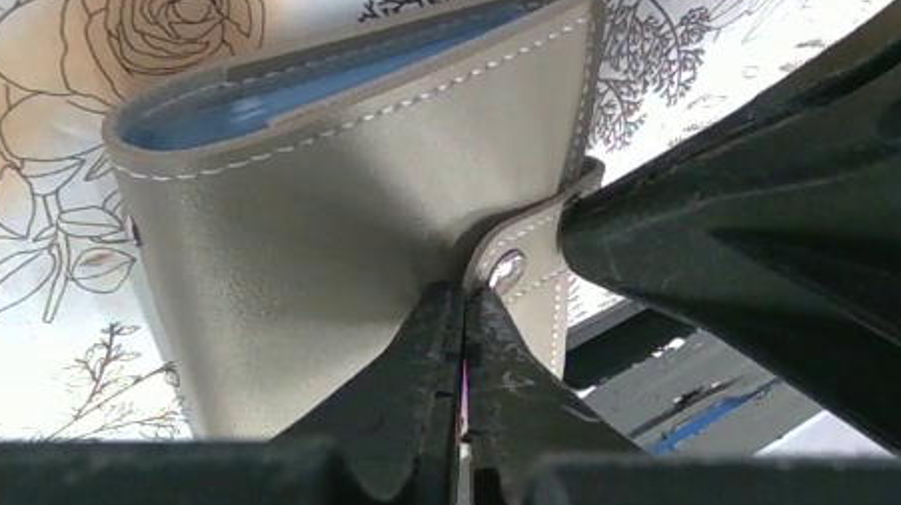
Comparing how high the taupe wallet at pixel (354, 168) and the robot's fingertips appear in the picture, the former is higher.
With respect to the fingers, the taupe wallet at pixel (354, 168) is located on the left.
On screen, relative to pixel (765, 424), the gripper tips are higher.
